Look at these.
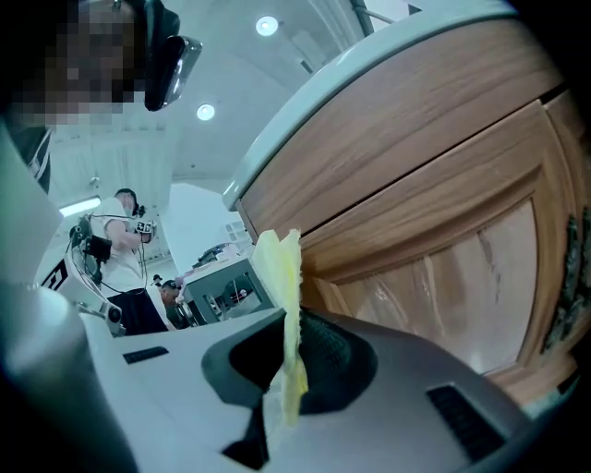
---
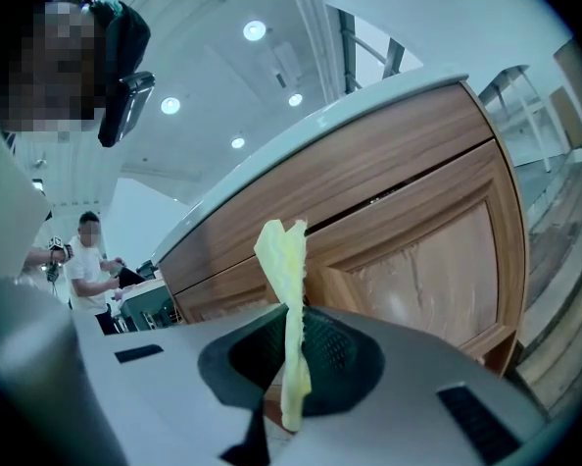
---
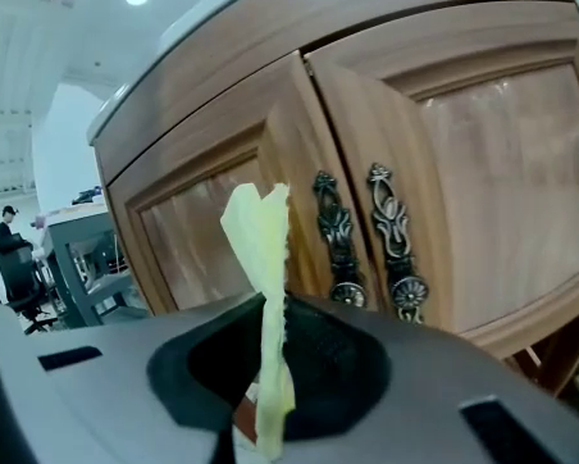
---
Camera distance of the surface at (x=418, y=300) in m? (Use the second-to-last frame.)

0.107

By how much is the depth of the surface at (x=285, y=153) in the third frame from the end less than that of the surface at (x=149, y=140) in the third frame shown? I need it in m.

0.038

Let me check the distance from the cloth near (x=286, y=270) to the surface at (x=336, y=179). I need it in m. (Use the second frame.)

0.084

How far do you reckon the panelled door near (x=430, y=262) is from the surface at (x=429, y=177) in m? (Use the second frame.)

0.074

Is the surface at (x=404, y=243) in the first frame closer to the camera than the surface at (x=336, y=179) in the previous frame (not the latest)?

yep

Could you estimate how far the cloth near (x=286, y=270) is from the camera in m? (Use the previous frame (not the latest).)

0.096

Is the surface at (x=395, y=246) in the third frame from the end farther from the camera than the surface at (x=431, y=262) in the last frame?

nope

